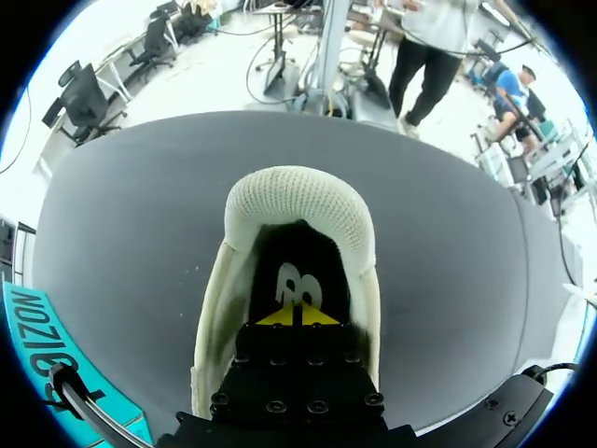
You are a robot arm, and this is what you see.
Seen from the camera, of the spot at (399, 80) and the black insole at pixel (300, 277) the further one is the spot at (399, 80).
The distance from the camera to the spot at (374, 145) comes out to 19.8 cm.
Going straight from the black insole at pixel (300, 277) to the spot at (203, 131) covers 20.7 cm.
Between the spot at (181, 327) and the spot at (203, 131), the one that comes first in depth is the spot at (181, 327).
